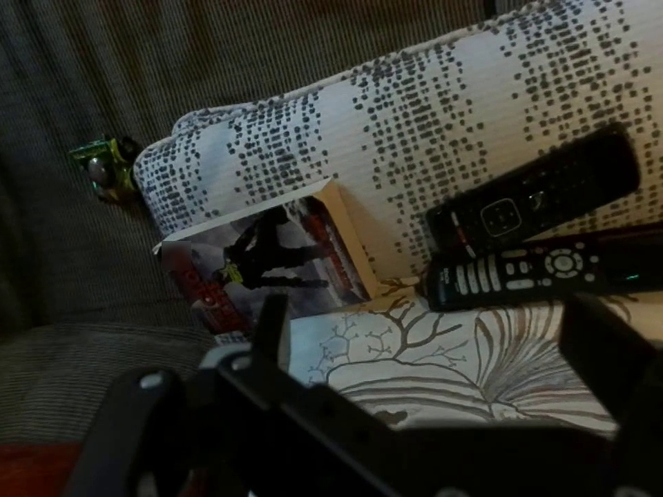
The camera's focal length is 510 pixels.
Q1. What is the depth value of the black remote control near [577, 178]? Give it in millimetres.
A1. Roughly 374 mm.

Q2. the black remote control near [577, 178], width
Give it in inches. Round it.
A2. 2 in

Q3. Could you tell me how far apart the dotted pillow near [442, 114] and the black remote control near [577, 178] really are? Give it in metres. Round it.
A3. That's roughly 0.11 m.

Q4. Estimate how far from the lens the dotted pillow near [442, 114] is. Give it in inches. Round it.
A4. 16 in from the camera.

